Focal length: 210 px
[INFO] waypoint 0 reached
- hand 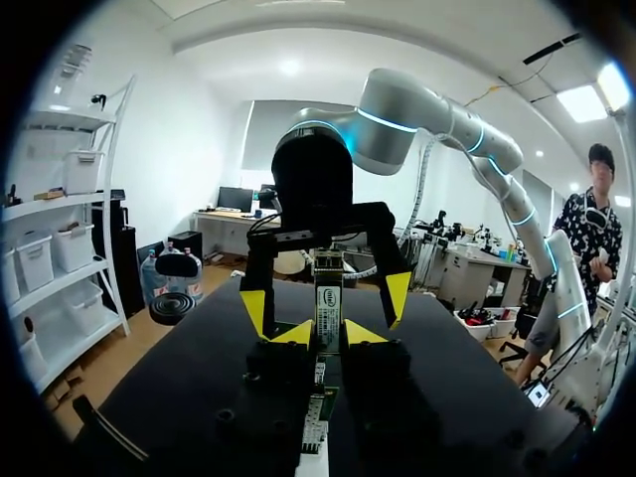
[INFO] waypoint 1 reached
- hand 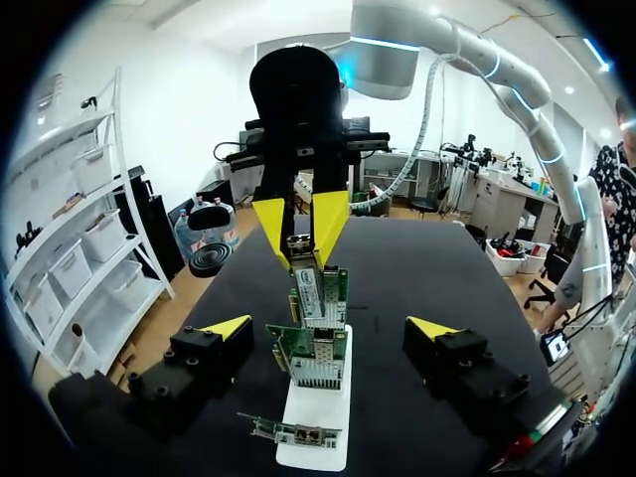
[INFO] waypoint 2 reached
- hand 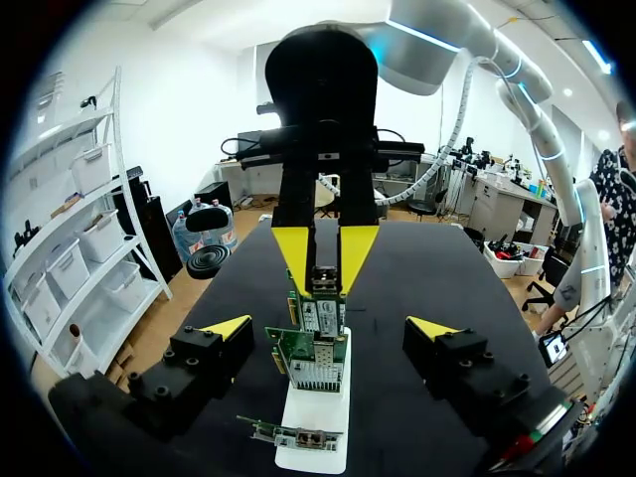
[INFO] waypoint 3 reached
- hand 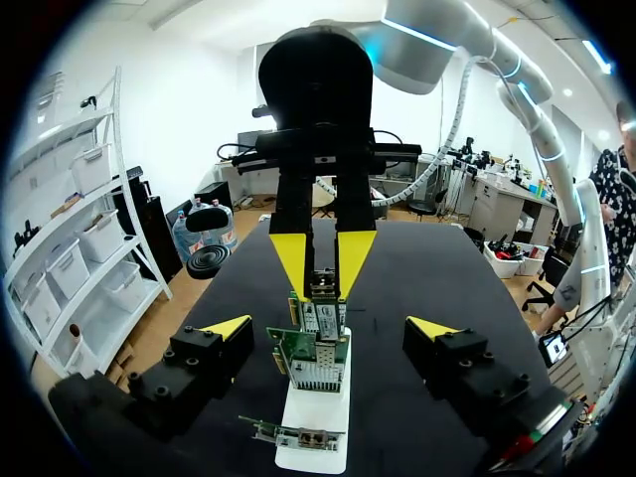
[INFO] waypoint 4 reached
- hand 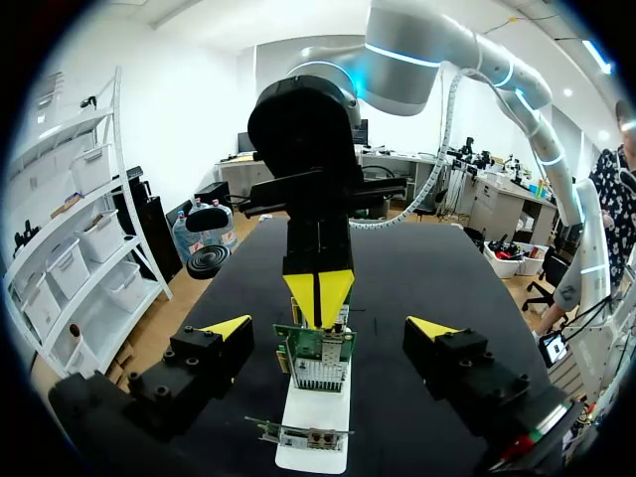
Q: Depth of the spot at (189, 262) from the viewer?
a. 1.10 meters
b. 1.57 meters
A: a
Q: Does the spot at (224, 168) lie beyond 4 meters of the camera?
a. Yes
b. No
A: b
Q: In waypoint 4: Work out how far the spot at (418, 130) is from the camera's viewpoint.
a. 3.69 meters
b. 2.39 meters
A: b
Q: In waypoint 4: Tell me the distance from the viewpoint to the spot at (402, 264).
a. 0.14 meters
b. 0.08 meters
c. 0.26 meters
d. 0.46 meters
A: d
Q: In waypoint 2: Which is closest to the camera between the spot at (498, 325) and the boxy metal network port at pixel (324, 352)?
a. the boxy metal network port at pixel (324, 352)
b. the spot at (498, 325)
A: a
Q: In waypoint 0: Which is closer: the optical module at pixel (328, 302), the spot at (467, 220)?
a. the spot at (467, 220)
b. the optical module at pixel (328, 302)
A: b
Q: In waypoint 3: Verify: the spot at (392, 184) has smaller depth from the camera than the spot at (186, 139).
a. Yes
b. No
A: b
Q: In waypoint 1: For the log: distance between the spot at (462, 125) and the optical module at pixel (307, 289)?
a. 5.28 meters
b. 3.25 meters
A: b
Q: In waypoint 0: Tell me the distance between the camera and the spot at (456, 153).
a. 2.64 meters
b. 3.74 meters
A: a
